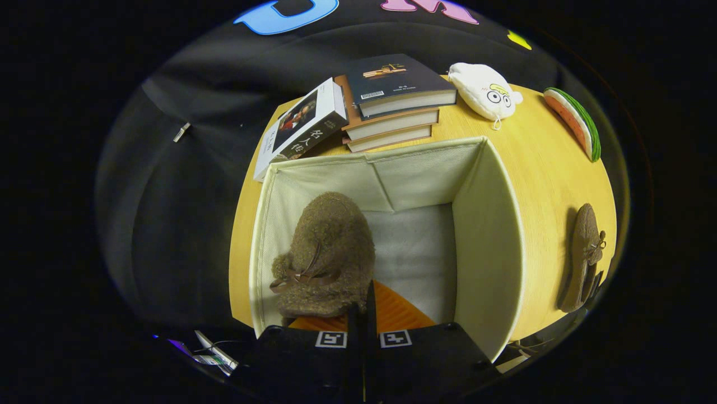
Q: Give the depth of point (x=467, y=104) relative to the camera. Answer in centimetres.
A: 29.1 cm.
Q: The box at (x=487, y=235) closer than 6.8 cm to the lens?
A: No.
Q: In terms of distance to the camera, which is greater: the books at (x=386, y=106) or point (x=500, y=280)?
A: The books at (x=386, y=106).
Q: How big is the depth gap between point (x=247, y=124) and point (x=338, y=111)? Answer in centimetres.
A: 34.5 cm.
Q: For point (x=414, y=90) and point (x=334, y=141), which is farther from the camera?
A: Point (x=334, y=141).
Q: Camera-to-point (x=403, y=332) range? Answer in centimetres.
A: 6.3 cm.
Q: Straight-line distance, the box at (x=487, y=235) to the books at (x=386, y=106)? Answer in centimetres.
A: 24.7 cm.
